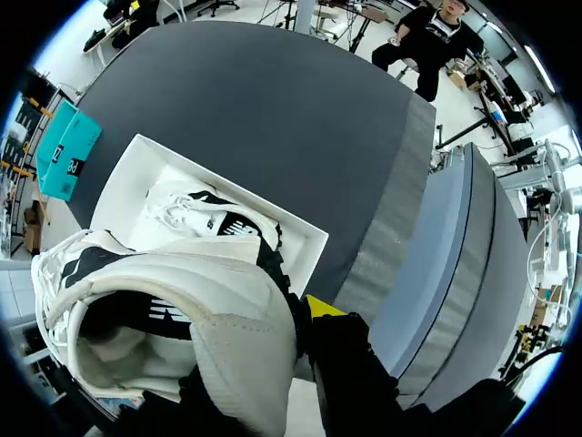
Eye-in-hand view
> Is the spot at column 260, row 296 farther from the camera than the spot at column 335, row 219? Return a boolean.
False
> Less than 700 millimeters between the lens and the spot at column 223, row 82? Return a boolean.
True
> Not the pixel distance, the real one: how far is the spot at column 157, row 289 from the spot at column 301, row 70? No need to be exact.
616 millimeters.
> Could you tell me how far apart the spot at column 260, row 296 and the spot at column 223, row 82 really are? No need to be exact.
570 millimeters.
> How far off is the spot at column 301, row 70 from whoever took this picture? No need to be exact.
437 millimeters.
